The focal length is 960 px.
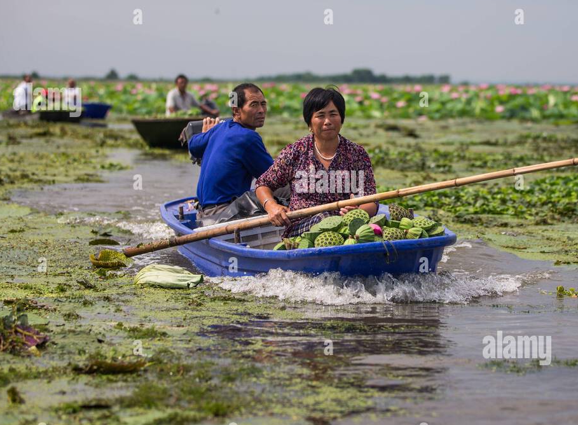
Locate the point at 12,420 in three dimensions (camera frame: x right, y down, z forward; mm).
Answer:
(-1136, 853, 3987)

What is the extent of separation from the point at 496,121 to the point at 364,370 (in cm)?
2435

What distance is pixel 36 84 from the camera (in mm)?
47343

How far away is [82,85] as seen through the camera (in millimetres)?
50026

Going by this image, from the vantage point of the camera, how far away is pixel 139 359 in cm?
481

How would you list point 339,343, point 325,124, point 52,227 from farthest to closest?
point 52,227
point 325,124
point 339,343

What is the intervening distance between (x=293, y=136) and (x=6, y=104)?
56.5 feet

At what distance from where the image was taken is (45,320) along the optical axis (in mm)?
5599

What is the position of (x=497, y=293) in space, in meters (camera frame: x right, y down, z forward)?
(1.43, 0.56, 6.52)

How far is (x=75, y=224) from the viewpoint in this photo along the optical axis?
9519mm

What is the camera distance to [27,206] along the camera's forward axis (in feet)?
34.9

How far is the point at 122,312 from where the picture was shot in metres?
5.91

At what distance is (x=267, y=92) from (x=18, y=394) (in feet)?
109

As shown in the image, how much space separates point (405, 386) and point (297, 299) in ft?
6.04

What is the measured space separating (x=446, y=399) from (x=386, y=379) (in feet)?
1.23

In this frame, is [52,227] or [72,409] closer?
[72,409]

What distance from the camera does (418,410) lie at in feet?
13.6

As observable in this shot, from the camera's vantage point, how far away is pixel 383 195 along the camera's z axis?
6.32 m

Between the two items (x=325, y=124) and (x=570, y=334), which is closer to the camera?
(x=570, y=334)

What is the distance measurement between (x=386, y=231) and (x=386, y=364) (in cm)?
153

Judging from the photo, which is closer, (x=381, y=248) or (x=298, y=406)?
(x=298, y=406)

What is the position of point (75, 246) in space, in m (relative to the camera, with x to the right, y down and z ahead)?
(-1.83, 0.29, 8.28)

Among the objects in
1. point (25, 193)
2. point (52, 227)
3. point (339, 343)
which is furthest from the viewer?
point (25, 193)
